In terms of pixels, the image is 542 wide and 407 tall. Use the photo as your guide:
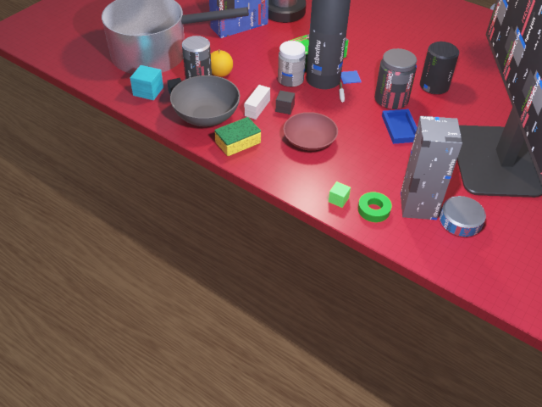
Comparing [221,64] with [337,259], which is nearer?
[221,64]

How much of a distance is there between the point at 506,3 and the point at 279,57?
51.8cm

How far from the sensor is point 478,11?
1.796m

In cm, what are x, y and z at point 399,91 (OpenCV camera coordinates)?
(30.1, -26.1, 143.2)

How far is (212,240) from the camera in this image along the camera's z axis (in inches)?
86.04

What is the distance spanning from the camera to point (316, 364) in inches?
73.47

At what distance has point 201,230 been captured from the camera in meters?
2.216

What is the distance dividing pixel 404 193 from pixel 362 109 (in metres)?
0.317

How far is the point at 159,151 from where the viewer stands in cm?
249.5

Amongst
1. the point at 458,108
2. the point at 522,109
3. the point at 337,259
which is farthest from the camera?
the point at 337,259

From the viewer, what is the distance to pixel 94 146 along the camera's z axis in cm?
250.7

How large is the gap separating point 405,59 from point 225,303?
3.285 feet

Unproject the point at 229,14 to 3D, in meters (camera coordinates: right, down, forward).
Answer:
(-0.103, -0.465, 1.509)

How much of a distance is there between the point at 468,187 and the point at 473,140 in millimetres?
158

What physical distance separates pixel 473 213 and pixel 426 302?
0.883 metres

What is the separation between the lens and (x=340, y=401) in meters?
1.787

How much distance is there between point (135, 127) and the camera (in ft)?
4.740

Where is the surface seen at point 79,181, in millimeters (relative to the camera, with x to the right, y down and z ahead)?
(-744, -87, 2371)

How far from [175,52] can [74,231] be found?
934mm

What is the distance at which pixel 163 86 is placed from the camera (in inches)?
59.52

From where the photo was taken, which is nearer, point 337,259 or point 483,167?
point 483,167

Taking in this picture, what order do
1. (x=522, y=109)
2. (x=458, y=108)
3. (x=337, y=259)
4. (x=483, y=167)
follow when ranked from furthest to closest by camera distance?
(x=337, y=259), (x=458, y=108), (x=483, y=167), (x=522, y=109)

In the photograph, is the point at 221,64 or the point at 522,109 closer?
the point at 522,109
